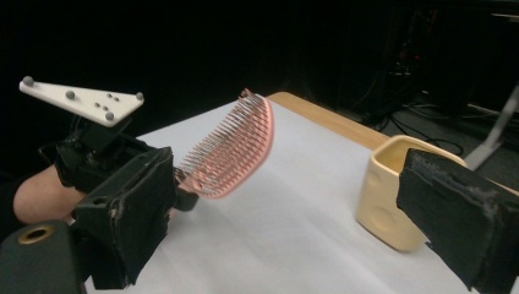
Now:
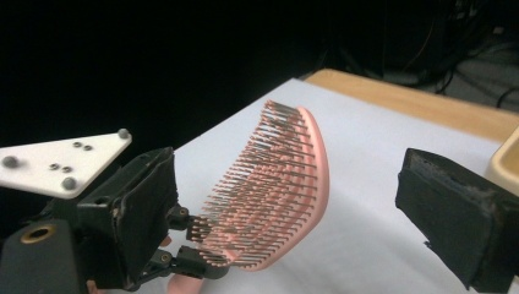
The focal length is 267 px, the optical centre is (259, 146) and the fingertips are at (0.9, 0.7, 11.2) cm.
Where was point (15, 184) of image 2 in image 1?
[75, 109]
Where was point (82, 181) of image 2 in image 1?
[116, 119]
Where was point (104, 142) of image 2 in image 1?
[126, 99]
